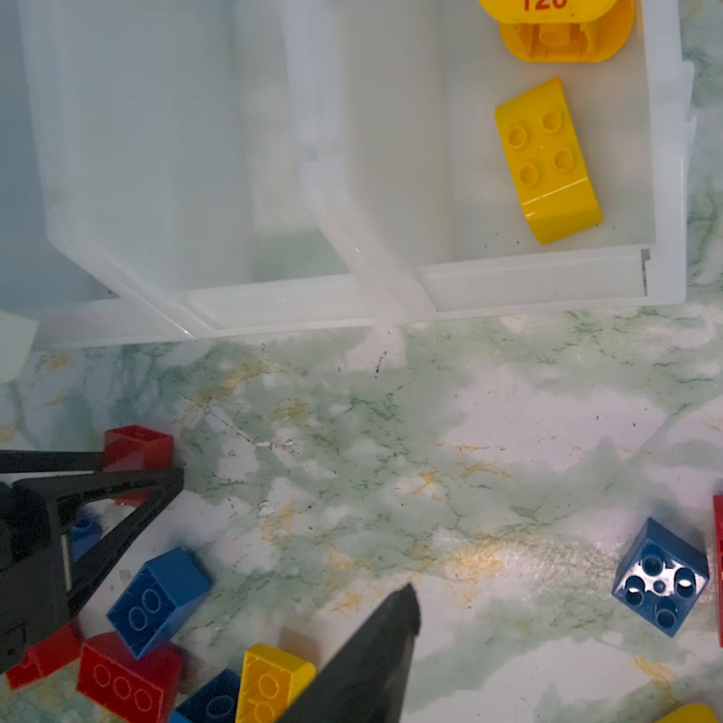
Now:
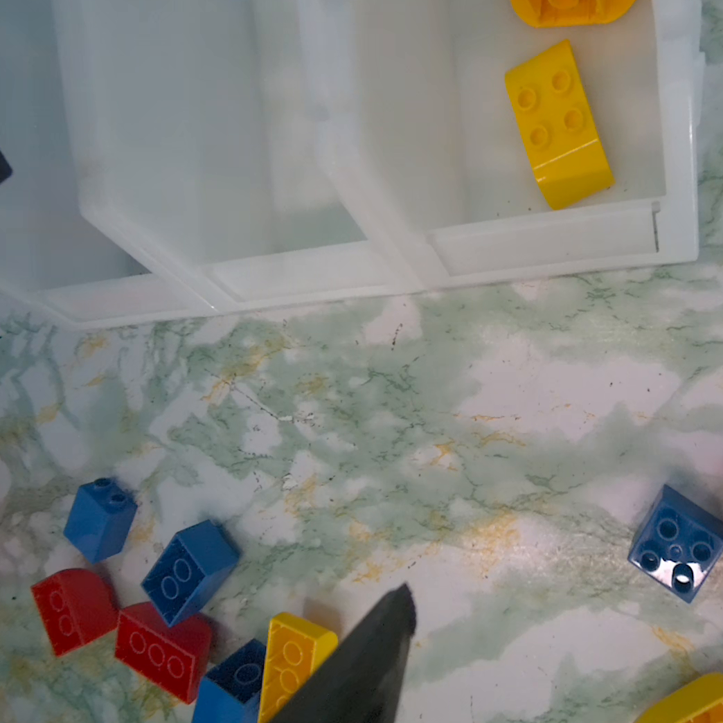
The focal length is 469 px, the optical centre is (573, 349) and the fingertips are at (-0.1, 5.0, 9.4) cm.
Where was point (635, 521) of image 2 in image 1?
[619, 553]
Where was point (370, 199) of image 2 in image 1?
[357, 235]
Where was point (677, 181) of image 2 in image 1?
[667, 230]
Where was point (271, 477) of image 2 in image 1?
[247, 504]
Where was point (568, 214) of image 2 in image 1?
[557, 256]
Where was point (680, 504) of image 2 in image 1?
[663, 538]
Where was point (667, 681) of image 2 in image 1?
[649, 711]
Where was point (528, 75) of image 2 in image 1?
[518, 112]
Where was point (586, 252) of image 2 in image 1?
[575, 293]
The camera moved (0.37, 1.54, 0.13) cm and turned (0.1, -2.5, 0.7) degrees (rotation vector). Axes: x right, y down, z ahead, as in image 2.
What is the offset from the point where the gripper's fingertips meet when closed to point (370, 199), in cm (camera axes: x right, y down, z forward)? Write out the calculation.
Same point in image 1: (357, 235)
Lens distortion: small
With the camera's turn undone = (357, 235) rotated by (-0.1, 2.5, -0.7) degrees = (380, 240)
Disparity in y = 240 − 199 = 41 px
Pixels from centre = 240 − 349 = -109 px
Depth = (focal length × move down − pixels from centre × move ahead) / disparity = (469 × 1.54 − (-109) × 0.13) / 41 = (722.26 − (-14.17)) / 41 = 736.43 / 41 = 18.0 cm
Right of the camera ≈ -7.9 cm
Down from the camera ≈ -5.5 cm
From the fingertips = (right, down, depth) − fingertips = (-7.9, -5.5, 18.0) − (-0.1, 5.0, 9.4) = (-7.8, -10.5, 8.6) cm
If I closed now, would that point be between the fingertips? no
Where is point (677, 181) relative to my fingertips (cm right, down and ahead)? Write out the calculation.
Same point in image 1: (667, 230)
Lens distortion: small
With the camera's turn undone = (667, 230) rotated by (-0.1, 2.5, -0.7) degrees = (687, 228)
Disparity in y = 228 − 181 = 47 px
Pixels from centre = 228 − 349 = -121 px
Depth = (focal length × move down − pixels from centre × move ahead) / disparity = (469 × 1.54 − (-121) × 0.13) / 47 = (722.26 − (-15.73)) / 47 = 737.99 / 47 = 15.7 cm
Right of the camera ≈ 3.5 cm
Down from the camera ≈ -5.3 cm
From the fingertips = (right, down, depth) − fingertips = (3.5, -5.3, 15.7) − (-0.1, 5.0, 9.4) = (3.6, -10.3, 6.3) cm
If I closed now, would that point be between the fingertips? no
